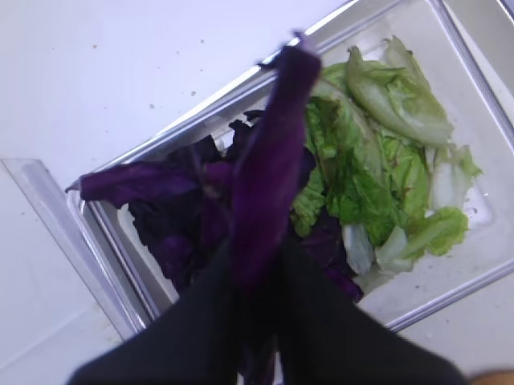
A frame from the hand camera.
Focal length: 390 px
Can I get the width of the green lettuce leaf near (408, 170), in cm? Close to 2.0 centimetres.
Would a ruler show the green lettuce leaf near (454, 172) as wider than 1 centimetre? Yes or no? Yes.
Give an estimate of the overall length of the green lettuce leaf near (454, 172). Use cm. I make the green lettuce leaf near (454, 172) about 3.2 centimetres.
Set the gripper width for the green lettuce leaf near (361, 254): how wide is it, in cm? About 1.3 centimetres.
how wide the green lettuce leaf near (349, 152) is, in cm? I'd estimate 3.1 centimetres.
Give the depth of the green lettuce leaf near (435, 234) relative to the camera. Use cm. About 20.5 centimetres from the camera.
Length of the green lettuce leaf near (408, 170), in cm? My estimate is 4.2 centimetres.
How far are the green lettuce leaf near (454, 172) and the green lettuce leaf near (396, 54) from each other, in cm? 7.1 centimetres or so.
